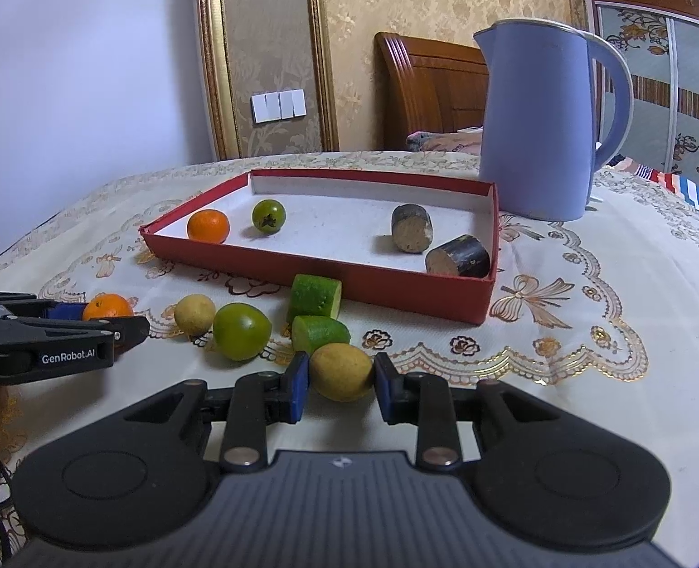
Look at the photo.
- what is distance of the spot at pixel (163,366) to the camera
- Maybe 18.9 centimetres.
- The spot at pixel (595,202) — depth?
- It's roughly 37.6 centimetres from the lens.
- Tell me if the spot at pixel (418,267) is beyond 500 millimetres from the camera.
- no
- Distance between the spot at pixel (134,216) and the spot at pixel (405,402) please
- Looks like 51.3 centimetres.
